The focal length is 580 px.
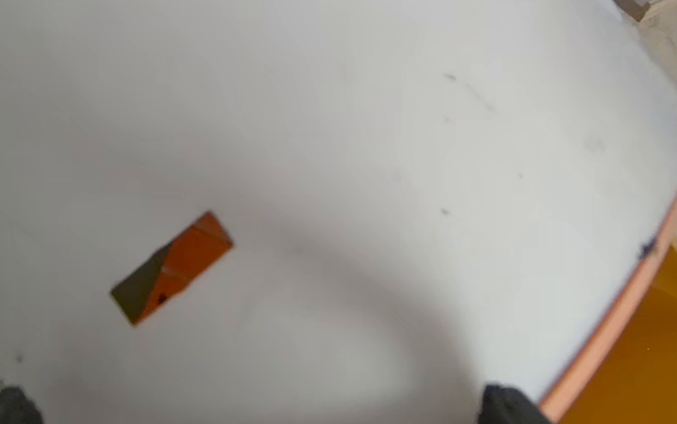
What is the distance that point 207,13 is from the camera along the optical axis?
0.341 ft

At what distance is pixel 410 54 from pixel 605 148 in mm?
49

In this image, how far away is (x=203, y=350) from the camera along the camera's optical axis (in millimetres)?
99

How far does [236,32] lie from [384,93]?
3.1 centimetres

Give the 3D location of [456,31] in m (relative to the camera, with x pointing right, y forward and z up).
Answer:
(0.024, 0.121, 0.036)

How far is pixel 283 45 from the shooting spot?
107mm

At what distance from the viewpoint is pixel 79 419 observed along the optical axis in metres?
0.10

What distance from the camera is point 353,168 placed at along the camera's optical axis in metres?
0.11

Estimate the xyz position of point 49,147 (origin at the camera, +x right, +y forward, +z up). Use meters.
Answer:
(-0.052, 0.099, 0.011)

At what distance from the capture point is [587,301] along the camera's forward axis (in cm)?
12.1

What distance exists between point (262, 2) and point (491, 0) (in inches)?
2.09

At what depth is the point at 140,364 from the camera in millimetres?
99

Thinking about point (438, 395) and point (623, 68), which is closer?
point (438, 395)

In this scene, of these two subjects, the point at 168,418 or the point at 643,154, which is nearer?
the point at 168,418

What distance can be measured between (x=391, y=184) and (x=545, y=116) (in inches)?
1.60

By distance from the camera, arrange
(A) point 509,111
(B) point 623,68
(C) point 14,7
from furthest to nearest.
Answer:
(B) point 623,68, (A) point 509,111, (C) point 14,7

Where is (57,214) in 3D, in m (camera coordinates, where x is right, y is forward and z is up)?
(-0.050, 0.099, 0.000)

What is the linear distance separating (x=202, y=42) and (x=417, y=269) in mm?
55

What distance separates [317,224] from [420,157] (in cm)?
2.3

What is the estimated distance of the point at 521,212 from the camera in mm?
118

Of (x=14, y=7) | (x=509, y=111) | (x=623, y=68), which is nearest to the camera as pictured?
(x=14, y=7)

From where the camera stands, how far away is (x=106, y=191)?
0.10 m
